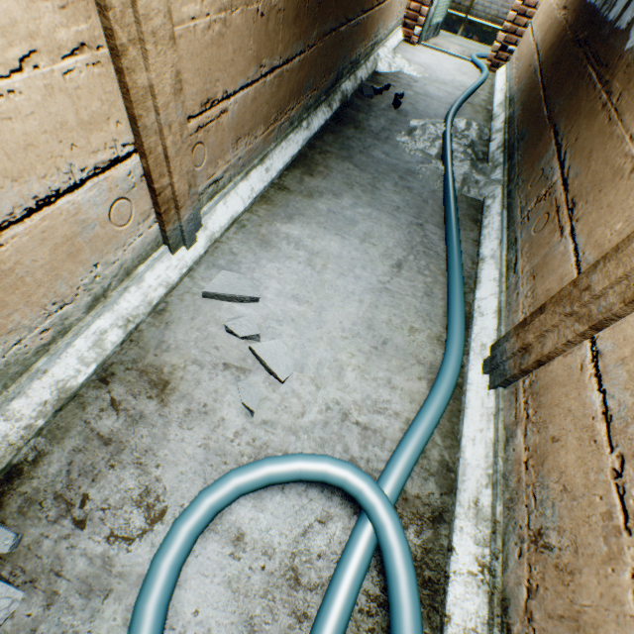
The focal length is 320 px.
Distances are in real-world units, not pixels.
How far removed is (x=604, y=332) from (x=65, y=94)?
5.65ft

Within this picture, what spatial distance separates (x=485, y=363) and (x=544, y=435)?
50 cm

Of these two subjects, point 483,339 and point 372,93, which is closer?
point 483,339

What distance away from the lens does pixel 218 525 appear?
1083mm

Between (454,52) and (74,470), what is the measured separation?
699 centimetres

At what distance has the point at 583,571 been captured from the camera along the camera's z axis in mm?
767

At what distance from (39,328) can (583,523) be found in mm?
1717

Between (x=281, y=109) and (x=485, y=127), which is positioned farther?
(x=485, y=127)

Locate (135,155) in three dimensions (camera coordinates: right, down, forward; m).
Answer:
(-0.66, -0.59, 1.16)

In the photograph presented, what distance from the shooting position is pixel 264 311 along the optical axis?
162cm

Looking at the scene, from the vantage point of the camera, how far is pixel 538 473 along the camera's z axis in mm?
1022

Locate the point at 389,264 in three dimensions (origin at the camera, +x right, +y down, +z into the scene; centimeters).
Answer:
(45, -32, 198)

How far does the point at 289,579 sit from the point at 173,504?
1.51 feet

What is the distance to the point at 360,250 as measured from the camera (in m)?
2.01

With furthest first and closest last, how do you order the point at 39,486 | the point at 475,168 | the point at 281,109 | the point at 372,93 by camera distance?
the point at 372,93
the point at 475,168
the point at 281,109
the point at 39,486

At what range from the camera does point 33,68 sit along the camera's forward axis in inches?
30.4

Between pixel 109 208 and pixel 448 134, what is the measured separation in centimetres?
306

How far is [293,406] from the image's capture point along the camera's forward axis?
1.36 meters

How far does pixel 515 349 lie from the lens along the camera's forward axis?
1329 mm

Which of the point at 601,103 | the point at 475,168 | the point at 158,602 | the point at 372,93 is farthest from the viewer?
the point at 372,93

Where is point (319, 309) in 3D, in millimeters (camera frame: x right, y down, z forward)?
(13, -40, 1686)

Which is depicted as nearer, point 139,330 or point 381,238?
point 139,330

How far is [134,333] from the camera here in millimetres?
1426
